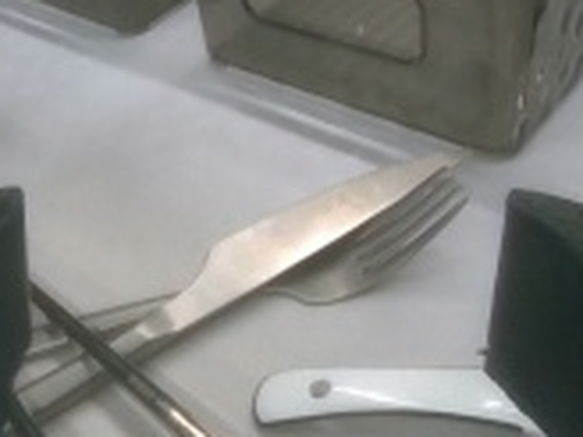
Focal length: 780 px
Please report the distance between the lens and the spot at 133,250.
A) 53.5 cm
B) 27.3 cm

B) 27.3 cm

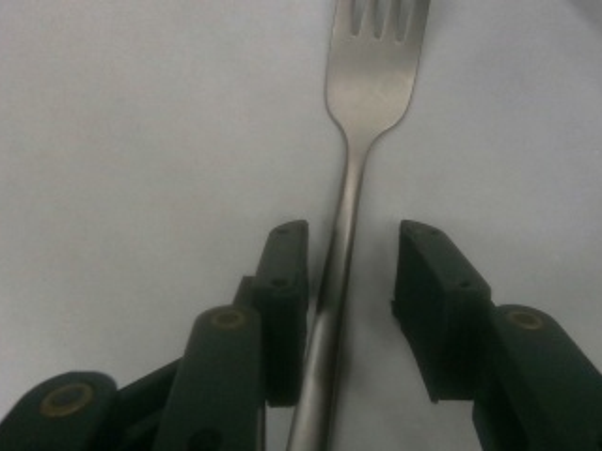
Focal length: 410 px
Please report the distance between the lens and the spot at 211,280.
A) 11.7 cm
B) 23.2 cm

A) 11.7 cm

